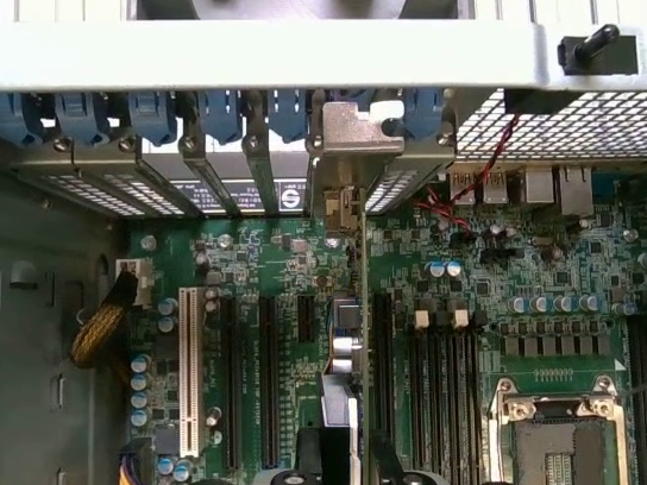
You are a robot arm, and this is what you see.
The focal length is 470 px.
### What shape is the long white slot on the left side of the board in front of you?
A long, narrow rectangle

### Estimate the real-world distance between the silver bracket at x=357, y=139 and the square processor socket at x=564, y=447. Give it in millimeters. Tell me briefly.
217 mm or so.

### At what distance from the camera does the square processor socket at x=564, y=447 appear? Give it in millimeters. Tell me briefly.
Roughly 252 mm.

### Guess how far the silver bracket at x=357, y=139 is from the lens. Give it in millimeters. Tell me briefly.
Somewhere near 143 mm.

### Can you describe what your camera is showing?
It shows the inside of an open computer case, with a green motherboard, expansion slots with blue clips along the back panel, and an upright card with a metal bracket near my gripper.

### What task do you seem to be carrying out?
I seem to be inserting or removing an expansion card in a computer.

